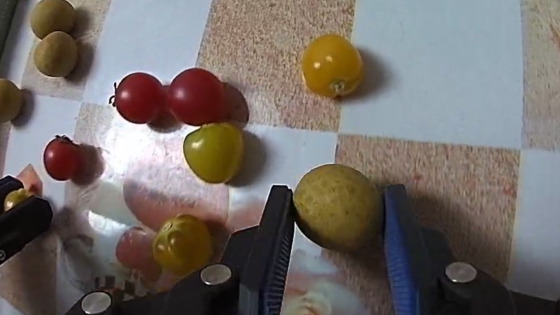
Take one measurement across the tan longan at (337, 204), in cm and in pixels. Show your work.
Real span ≈ 2.6 cm
Opposite edges: (333, 164), (344, 253)
Span in the image = √((344 - 333)² + (253 - 164)²) = 90 px
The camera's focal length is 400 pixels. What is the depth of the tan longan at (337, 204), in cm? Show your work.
Distance from the camera = focal length × real span / span in the image = 400 × 2.6 / 90 = 11.6 cm
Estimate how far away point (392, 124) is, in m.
0.141
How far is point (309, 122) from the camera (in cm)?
14.7
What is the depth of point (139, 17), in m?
0.178
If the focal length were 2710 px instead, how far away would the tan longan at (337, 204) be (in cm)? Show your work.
Distance from the camera = focal length × real span / span in the image = 2710 × 2.6 / 90 = 78.3 cm
